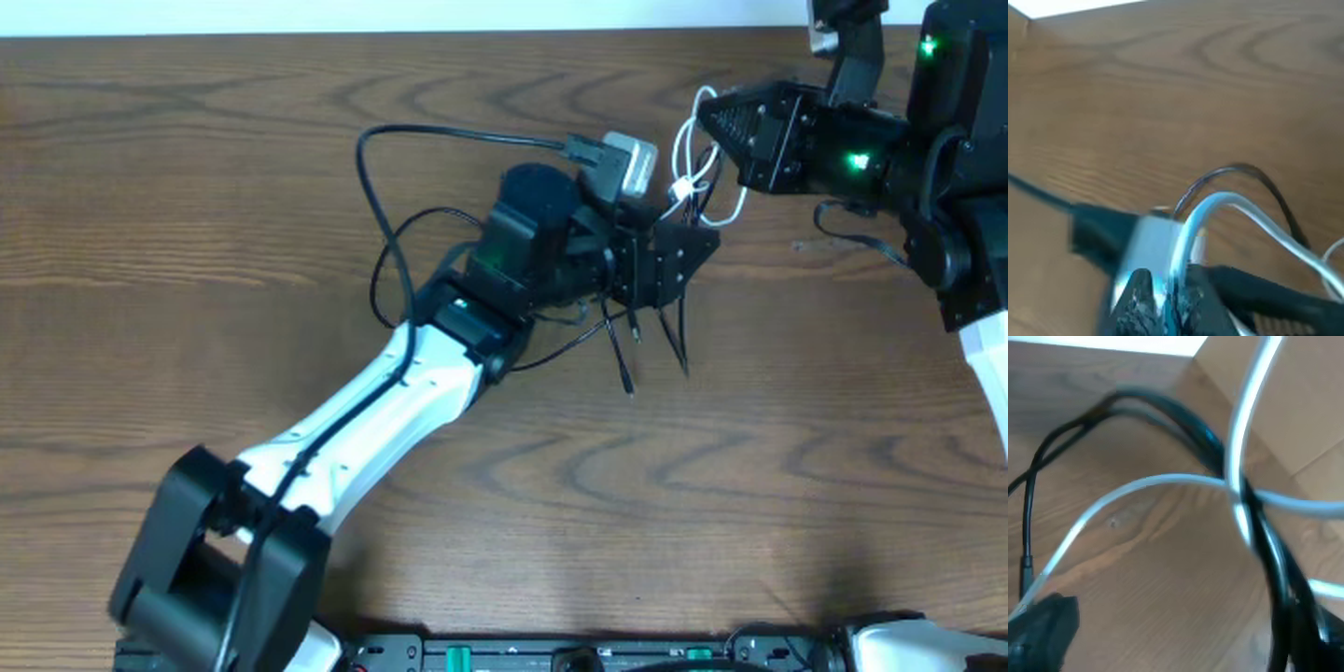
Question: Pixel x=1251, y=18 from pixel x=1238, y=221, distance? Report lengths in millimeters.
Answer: Estimated: 271 millimeters.

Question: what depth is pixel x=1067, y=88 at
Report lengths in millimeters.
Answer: The depth is 820 millimeters.

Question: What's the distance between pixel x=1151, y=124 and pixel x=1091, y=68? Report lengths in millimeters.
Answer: Close to 211 millimeters.

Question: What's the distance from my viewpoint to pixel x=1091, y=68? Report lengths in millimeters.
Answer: Somewhere near 796 millimeters.

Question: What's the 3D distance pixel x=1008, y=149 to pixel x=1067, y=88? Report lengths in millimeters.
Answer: Estimated: 175 millimeters.

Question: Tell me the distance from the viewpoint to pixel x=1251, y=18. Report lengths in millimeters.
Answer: Around 608 millimeters.

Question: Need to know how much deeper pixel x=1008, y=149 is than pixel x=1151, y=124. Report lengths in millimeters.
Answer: My estimate is 224 millimeters.

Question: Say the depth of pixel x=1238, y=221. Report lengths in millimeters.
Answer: Its depth is about 520 millimeters.

